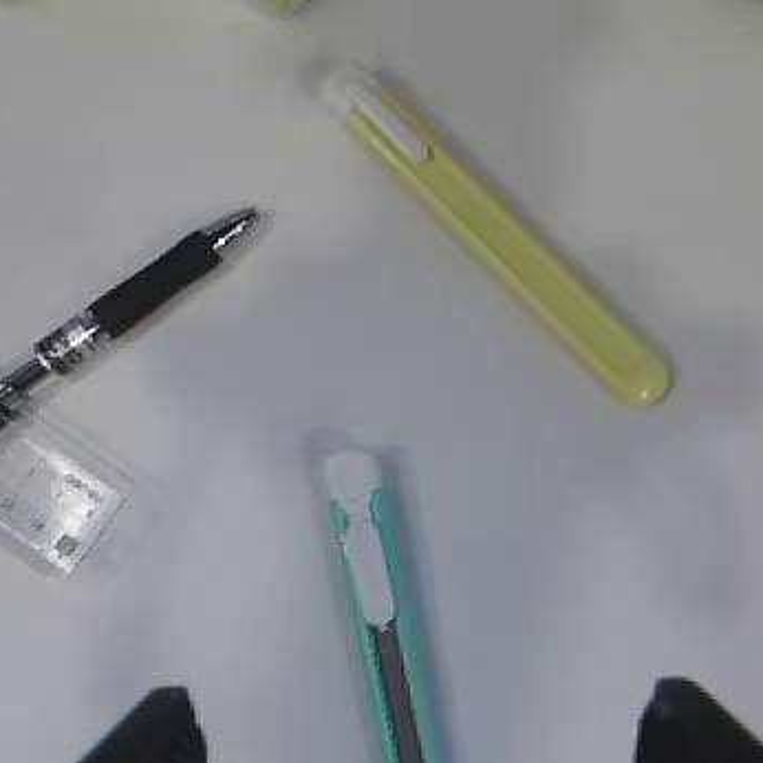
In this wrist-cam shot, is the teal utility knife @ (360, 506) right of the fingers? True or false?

false

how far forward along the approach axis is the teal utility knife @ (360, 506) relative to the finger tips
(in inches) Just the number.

6.5

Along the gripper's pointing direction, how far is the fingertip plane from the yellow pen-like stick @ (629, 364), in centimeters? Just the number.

18.0

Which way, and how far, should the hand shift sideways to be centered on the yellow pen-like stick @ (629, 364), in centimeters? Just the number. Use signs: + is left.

-6.3

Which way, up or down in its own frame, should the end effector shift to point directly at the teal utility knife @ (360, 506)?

down

